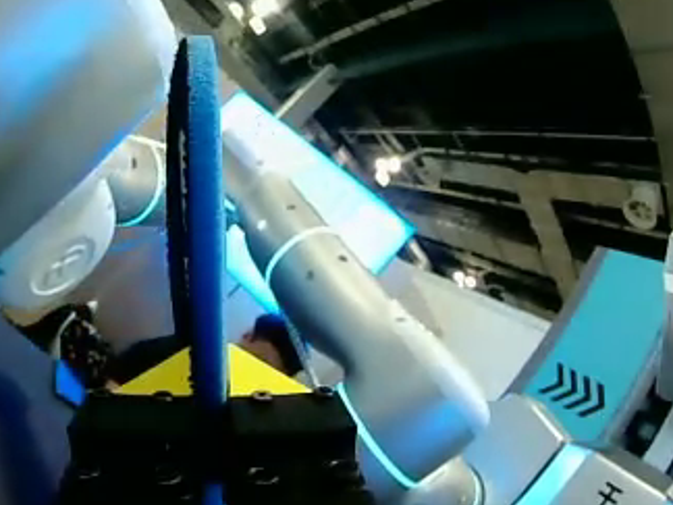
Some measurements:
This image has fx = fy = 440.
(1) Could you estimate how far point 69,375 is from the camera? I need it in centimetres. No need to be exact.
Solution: 85
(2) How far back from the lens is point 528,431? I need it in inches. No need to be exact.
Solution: 20
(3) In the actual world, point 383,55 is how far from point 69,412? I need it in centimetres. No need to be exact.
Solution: 781
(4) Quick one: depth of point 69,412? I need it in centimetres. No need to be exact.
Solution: 76
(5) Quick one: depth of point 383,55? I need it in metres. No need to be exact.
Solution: 7.39
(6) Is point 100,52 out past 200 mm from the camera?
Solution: No.
